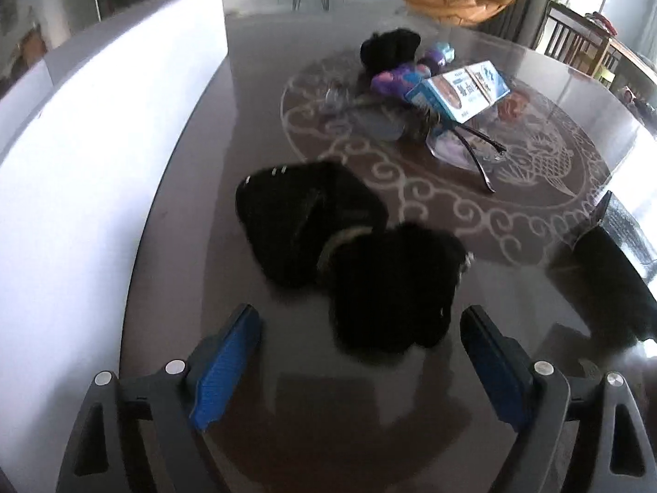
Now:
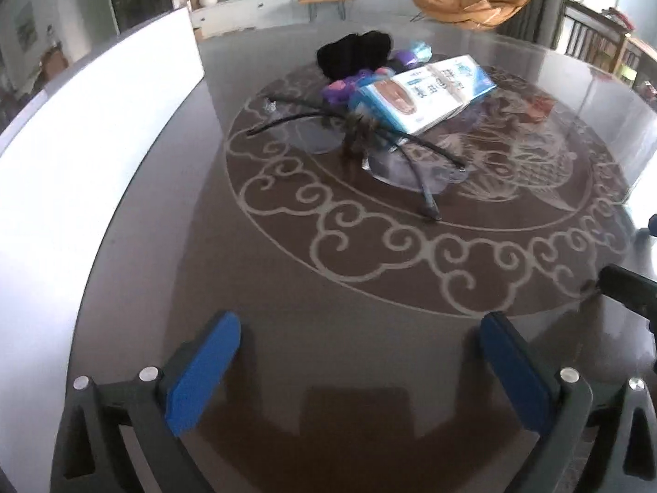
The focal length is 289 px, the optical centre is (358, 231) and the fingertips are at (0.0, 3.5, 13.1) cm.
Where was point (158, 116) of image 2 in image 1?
[191, 91]
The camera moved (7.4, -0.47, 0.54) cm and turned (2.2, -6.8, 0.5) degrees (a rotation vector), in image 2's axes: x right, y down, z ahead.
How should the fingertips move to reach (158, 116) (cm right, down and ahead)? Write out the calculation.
Same point in image 1: (191, 91)
Lens distortion: too large to triangulate
Estimated depth ~ 21.3 cm
Right of the camera ~ -19.4 cm
Down from the camera ~ -11.1 cm
From the fingertips = (right, down, depth) - fingertips = (-19.4, -11.1, 21.3) - (0.0, 3.5, 13.1) = (-19.4, -14.6, 8.2) cm
If I closed now, would that point be between the fingertips? no
